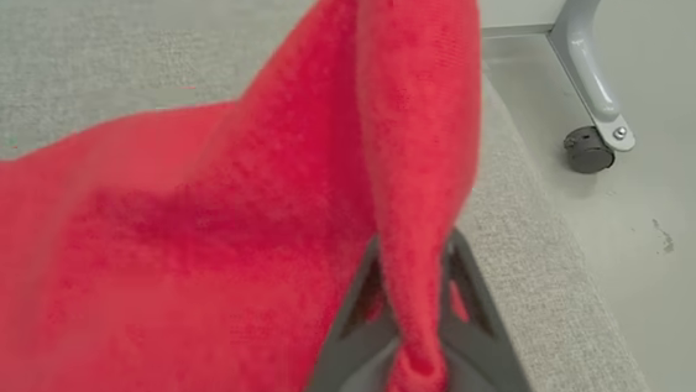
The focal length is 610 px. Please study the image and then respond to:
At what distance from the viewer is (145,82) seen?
28.0 centimetres

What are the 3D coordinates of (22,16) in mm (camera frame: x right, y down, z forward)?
(-152, -84, 296)

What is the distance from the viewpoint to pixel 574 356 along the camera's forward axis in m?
0.237

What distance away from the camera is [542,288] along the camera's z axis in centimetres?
25.2

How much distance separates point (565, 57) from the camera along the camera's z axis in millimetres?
795

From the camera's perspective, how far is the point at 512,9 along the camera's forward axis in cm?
77.3

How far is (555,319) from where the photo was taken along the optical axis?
0.801 feet

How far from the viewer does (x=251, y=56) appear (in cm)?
30.4

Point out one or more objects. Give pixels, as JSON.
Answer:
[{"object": "garment", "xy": [98, 348]}, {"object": "wheeled frame leg", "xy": [592, 124]}]

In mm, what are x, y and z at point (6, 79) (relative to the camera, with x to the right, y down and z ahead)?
(-144, -49, 268)

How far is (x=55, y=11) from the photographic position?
11.89 inches
